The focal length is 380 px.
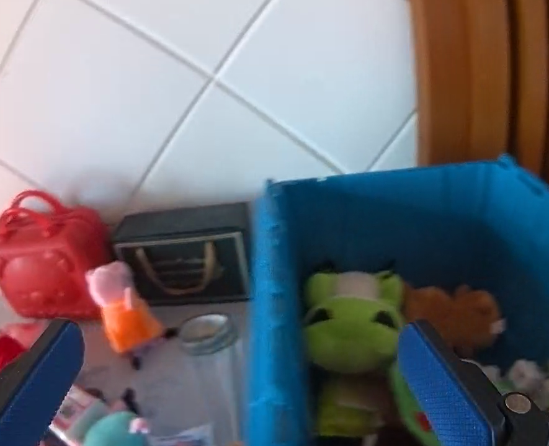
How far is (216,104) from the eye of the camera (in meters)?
0.738

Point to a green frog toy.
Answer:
[342, 326]

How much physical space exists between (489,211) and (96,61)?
2.520 feet

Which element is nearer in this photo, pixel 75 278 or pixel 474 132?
pixel 75 278

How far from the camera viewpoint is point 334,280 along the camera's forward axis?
1.772 feet

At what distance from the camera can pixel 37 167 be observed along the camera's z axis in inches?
28.30

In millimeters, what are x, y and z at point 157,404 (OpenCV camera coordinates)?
(-182, 294, 548)

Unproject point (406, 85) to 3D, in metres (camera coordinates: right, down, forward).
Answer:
(0.301, -0.304, 0.783)

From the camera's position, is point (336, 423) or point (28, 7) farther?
point (28, 7)

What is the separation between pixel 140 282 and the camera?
0.735 meters

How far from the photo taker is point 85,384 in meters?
0.584

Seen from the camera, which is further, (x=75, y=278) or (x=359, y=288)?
(x=75, y=278)

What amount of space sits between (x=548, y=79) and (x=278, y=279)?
81.7 centimetres

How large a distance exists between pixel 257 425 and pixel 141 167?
0.657 m

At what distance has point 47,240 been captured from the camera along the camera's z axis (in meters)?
0.622

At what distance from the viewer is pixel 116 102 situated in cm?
69.7

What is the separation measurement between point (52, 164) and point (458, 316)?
833 millimetres

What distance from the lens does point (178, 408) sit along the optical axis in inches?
21.17
